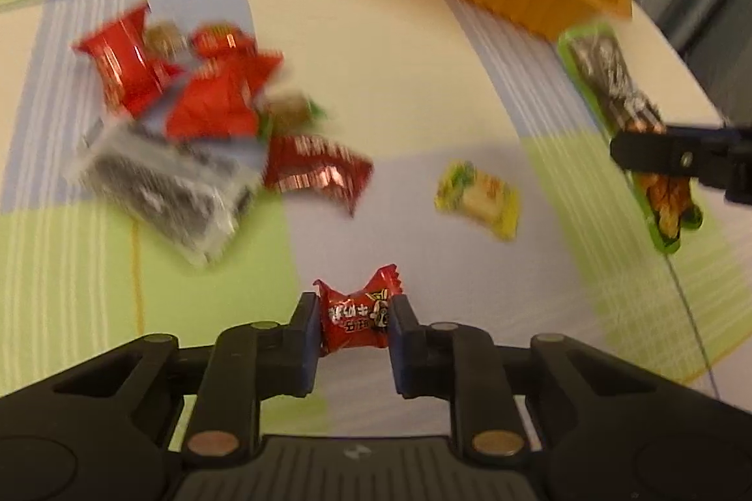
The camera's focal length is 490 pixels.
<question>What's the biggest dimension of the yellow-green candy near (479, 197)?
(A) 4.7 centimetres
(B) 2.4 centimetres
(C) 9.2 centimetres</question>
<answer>(A) 4.7 centimetres</answer>
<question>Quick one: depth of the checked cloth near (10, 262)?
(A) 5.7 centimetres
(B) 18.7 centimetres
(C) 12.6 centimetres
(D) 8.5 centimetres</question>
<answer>(B) 18.7 centimetres</answer>
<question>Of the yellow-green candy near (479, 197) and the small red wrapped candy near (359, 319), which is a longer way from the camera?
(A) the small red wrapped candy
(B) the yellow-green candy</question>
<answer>(B) the yellow-green candy</answer>
